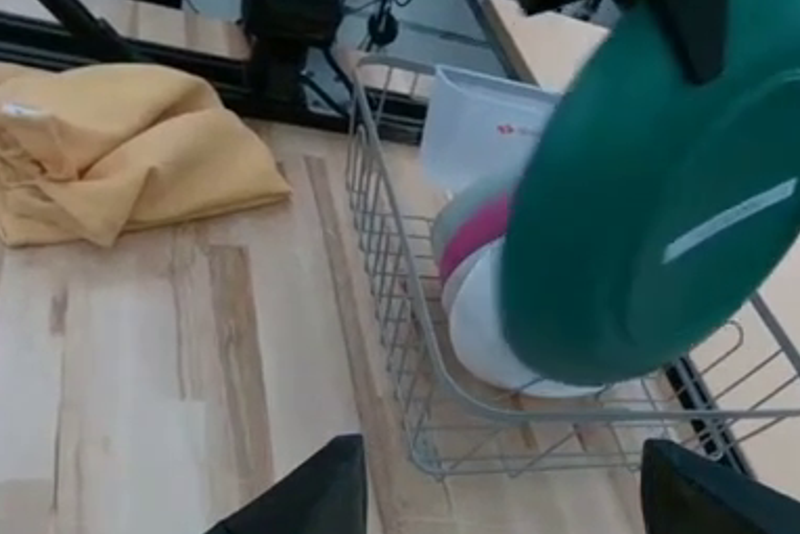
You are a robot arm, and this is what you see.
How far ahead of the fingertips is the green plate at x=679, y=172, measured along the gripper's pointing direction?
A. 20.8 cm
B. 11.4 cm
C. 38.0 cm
A
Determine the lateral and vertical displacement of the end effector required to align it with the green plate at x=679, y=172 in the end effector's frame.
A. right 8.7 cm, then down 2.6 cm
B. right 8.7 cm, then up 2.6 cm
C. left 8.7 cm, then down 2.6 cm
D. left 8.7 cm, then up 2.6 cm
B
